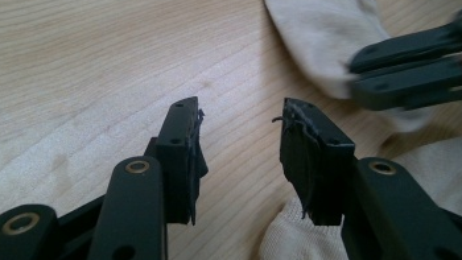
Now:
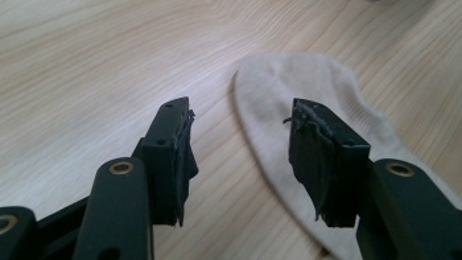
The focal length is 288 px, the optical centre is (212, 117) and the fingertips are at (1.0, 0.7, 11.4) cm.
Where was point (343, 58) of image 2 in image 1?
[392, 22]
